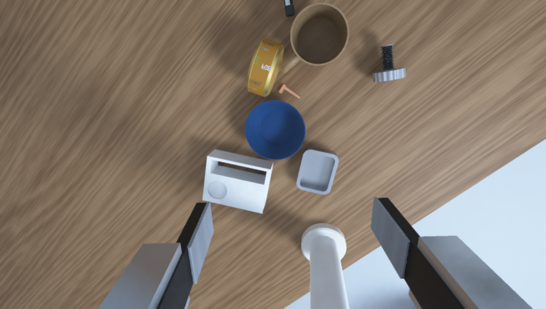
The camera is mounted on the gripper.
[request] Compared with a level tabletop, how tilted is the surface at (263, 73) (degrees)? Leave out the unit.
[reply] 7
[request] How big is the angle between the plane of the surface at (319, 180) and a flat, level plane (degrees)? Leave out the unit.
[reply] 0
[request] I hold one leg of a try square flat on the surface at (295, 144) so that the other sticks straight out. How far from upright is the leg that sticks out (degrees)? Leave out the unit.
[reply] 61
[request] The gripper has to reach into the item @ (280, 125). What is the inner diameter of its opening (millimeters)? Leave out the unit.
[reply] 102
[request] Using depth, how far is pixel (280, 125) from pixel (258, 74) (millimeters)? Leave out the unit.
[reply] 125
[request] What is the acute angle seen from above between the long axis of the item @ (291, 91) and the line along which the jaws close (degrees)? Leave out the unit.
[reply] 35
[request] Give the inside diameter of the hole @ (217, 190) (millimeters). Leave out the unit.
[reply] 38
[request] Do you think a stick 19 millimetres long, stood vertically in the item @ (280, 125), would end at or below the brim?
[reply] yes
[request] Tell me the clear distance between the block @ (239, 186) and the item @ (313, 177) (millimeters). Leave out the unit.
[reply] 51
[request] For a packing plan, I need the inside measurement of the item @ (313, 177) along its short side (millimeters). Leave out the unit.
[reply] 52
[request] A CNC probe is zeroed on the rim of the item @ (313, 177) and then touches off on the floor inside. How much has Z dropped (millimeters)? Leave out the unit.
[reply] 16
